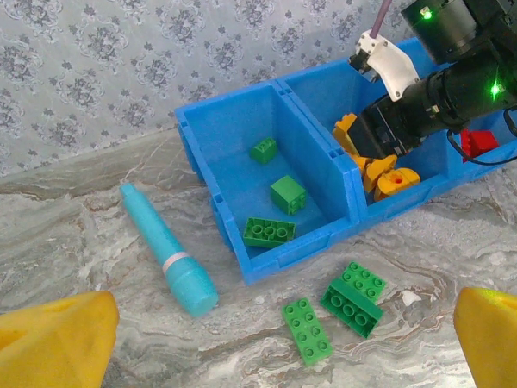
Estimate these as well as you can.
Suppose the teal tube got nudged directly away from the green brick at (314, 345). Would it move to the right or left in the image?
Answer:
left
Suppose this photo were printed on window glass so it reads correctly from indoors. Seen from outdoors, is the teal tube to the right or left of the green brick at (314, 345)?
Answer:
right
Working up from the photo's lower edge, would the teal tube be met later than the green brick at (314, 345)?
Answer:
yes
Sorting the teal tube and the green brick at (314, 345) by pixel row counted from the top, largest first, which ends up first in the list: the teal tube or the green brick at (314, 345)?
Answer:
the green brick
